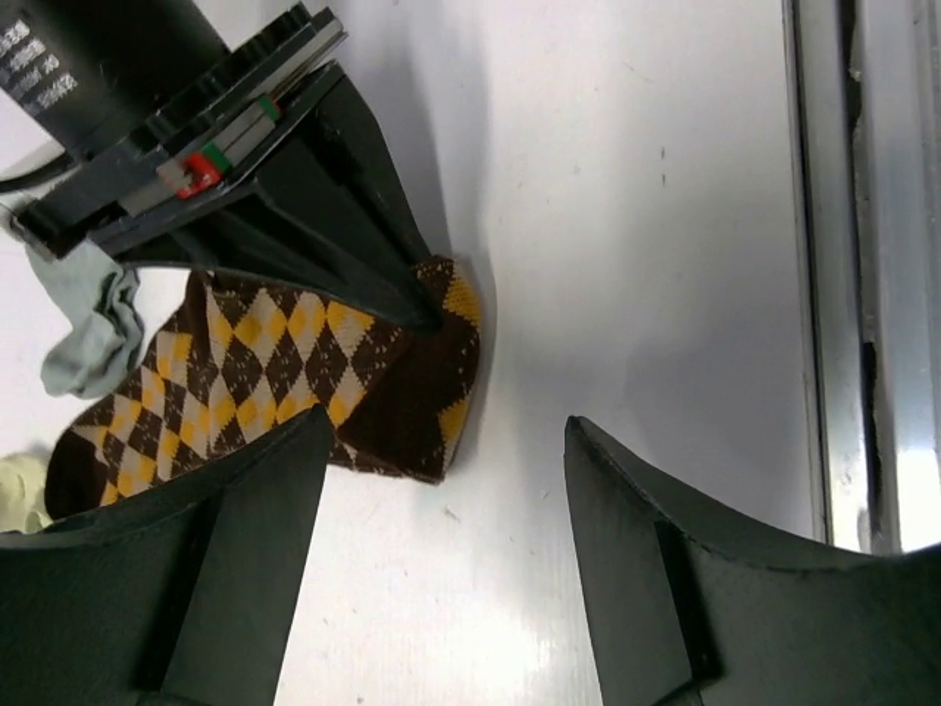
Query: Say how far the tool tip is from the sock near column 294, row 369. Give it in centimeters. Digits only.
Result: 11.8
